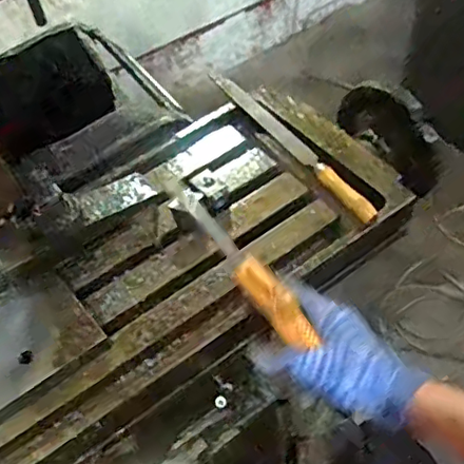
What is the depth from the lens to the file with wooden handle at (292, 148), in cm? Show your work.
Edge pixels: (215, 75), (374, 221)
Real size across the view ≈ 23.2 cm
Size in the image = √((374 - 215)² + (221 - 75)²) = 216 px
Focal length ≈ 600 px
Depth = focal length × real size / size in the image = 600 × 23.2 / 216 = 64.4 cm
